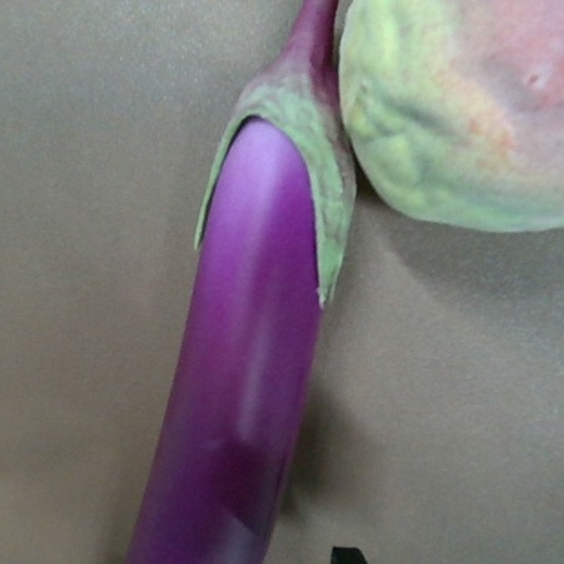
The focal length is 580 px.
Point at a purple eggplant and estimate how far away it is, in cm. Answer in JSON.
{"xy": [276, 208], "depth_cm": 13.5}
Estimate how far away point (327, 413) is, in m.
0.174
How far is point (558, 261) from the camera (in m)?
0.154
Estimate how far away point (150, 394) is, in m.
0.184
